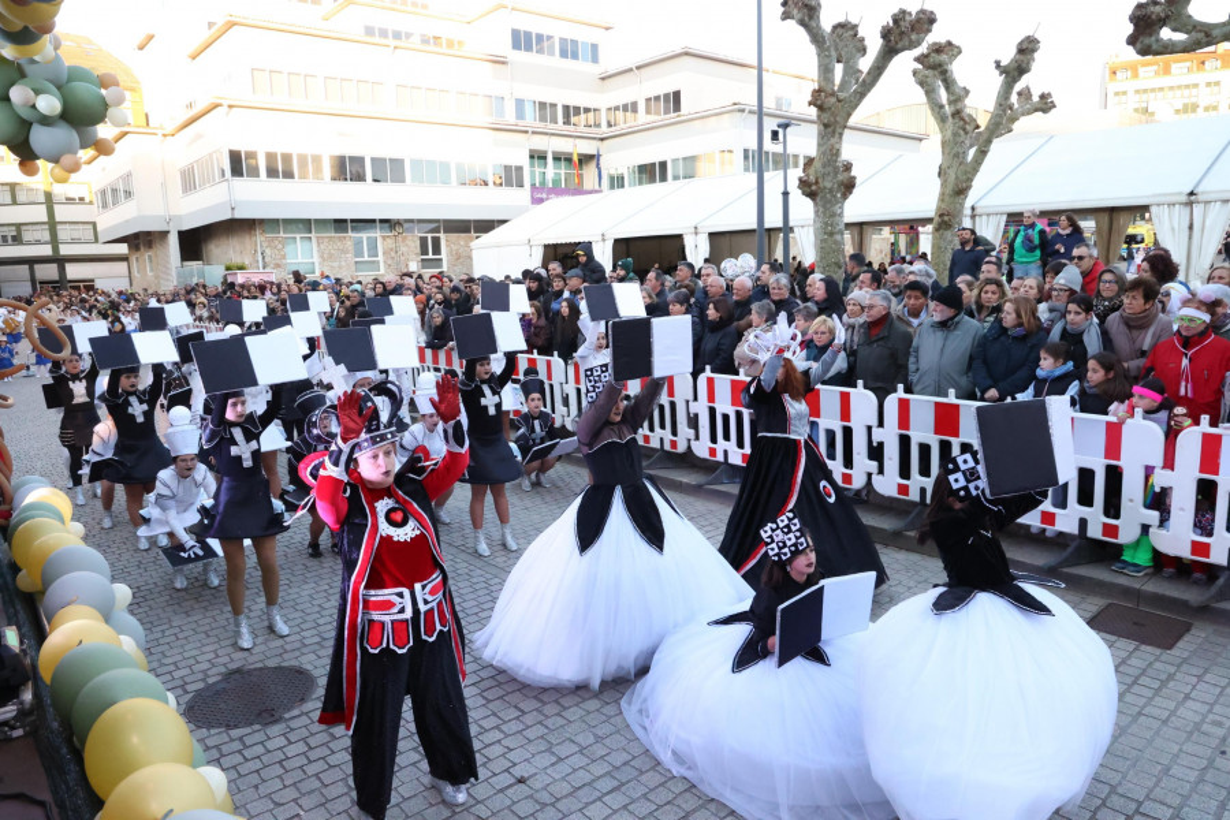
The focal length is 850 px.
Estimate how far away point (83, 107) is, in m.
3.326
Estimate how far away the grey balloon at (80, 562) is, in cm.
363.9
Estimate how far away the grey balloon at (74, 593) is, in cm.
352.1
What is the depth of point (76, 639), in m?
3.178
